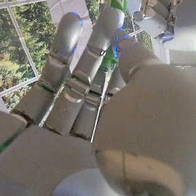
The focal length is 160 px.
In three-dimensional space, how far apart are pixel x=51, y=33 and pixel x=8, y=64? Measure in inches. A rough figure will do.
6in.
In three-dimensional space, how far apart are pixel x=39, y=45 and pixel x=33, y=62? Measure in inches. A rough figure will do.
2in.
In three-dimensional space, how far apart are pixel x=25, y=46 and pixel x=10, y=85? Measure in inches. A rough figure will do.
4in.
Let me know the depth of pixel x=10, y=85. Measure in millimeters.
475mm.
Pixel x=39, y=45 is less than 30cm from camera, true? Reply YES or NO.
NO.
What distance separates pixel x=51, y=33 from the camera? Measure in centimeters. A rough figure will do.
53cm.
